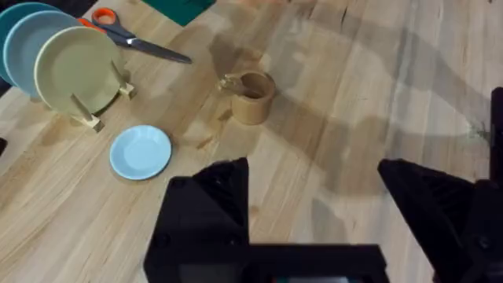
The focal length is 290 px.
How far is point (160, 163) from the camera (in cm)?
37.7
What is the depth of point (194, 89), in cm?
44.2
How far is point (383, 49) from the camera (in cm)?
50.9
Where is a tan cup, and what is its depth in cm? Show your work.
Position in the image: (250, 85)
Edge pixels: (247, 71), (247, 124)
Size in pixels = 124 - 71 = 53 px
Real size ≈ 7.4 cm
Distance = focal length · real size / size in pixels = 290 · 7.4 / 53 = 40.5 cm
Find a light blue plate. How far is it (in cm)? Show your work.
Position in the image: (140, 150)
Edge pixels: (110, 152), (170, 152)
Size in pixels = 170 - 110 = 60 px
Real size ≈ 7.8 cm
Distance = focal length · real size / size in pixels = 290 · 7.8 / 60 = 37.7 cm
